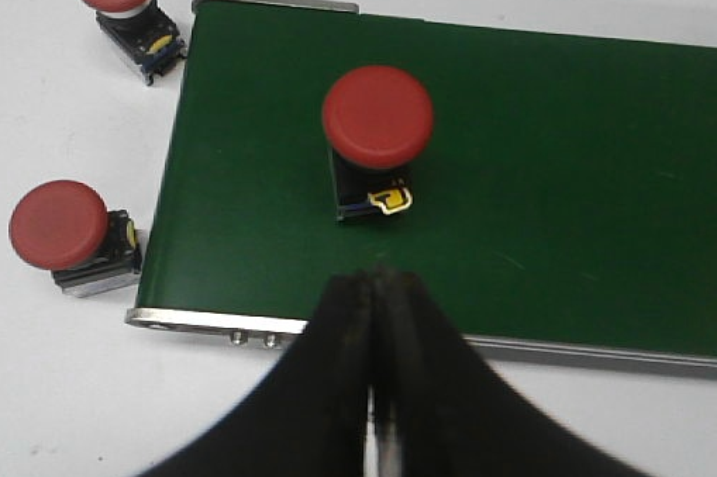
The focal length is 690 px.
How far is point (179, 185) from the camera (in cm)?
29.8
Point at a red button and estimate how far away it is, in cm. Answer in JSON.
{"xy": [378, 109], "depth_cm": 24.6}
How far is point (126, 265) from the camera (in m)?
0.320
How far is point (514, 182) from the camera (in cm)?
30.8
